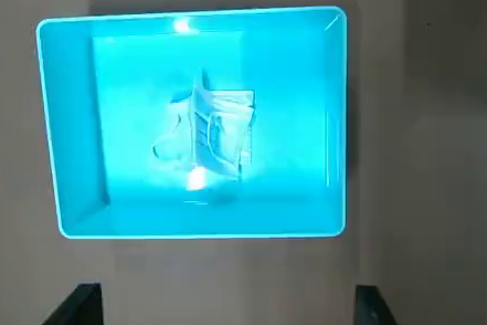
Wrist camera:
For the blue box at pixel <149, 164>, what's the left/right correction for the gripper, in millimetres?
136 left
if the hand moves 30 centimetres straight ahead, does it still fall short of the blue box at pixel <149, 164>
yes
